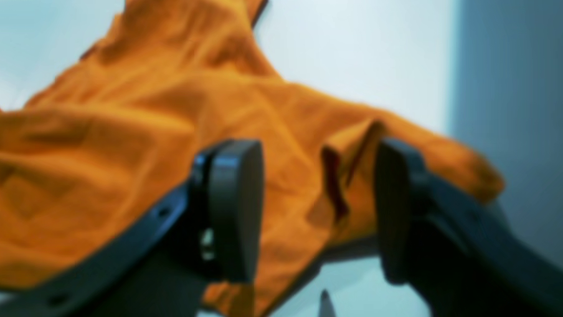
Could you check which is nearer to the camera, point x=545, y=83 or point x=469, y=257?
Point x=469, y=257.

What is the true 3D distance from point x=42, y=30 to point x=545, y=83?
50.3 cm.

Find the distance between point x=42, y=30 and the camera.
43.1 cm.

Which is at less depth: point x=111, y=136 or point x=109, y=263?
Point x=109, y=263.

